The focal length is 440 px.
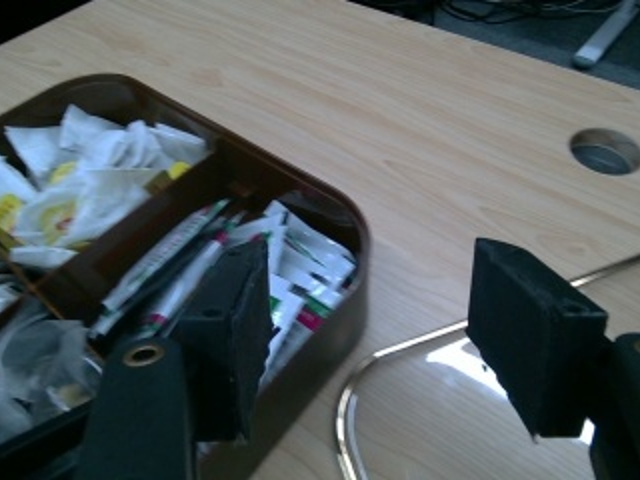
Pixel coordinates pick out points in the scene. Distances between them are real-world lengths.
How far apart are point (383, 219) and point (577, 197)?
0.428 feet

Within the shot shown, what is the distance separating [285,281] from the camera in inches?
7.61

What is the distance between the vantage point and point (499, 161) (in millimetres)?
306

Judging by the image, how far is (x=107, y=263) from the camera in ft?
0.749

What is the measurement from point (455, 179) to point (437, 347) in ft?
0.412

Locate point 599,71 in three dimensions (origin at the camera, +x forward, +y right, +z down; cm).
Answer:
(138.5, 91.4, -55.3)

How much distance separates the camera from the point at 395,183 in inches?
11.87

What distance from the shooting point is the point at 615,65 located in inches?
55.04

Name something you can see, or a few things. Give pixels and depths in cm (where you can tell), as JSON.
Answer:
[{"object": "clear lid", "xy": [431, 391]}, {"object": "brown tray", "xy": [351, 291], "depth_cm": 18.2}]

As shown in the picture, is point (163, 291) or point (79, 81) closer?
point (163, 291)

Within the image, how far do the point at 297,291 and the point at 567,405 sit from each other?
13.0cm

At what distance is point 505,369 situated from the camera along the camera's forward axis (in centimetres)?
8.4

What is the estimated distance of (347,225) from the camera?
8.70 inches

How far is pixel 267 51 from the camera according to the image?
413mm

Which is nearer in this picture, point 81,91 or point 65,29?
point 81,91

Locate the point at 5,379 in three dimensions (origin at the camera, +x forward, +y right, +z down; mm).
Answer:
(179, -128, 57)

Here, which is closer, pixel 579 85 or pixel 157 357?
pixel 157 357

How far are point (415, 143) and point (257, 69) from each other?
0.169m
